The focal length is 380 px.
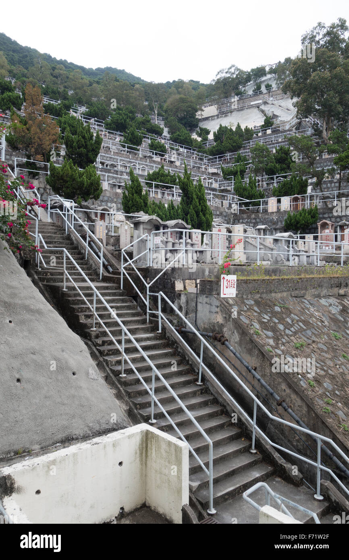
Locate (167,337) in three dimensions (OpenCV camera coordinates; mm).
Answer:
(-157, 1284, 8352)

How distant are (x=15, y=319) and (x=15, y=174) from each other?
1411 cm

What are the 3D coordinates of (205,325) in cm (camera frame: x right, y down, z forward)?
(70, 103, 844)

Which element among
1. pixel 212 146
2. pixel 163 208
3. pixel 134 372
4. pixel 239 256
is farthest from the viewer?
pixel 212 146

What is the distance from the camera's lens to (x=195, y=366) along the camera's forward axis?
777cm

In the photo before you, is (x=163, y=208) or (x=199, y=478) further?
(x=163, y=208)

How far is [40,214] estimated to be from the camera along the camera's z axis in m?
13.8

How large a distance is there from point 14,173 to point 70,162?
3.39m

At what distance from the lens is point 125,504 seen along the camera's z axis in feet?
14.9

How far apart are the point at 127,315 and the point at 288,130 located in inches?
2075

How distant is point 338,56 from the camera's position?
137 feet

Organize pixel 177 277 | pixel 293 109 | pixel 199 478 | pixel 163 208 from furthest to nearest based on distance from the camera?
1. pixel 293 109
2. pixel 163 208
3. pixel 177 277
4. pixel 199 478

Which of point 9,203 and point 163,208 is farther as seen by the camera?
point 163,208

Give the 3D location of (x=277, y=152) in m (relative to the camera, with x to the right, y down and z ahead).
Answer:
(10.93, -13.58, 39.94)

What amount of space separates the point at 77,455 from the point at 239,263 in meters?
8.06

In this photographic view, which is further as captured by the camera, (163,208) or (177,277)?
(163,208)

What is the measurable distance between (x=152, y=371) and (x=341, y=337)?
558 cm

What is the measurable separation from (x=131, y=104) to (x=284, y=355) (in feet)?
224

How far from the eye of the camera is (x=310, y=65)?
42125 millimetres

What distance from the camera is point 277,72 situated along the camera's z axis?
79.5 meters

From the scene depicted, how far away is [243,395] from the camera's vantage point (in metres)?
7.41

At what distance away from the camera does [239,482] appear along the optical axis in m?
5.70

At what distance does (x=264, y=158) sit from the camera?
1566 inches
